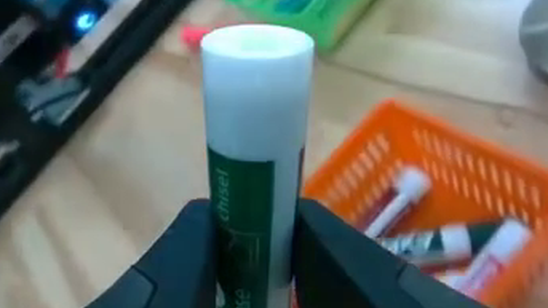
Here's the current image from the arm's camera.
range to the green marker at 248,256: 92 mm
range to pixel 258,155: 84 mm
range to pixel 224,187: 88 mm
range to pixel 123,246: 436 mm
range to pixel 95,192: 502 mm
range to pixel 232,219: 90 mm
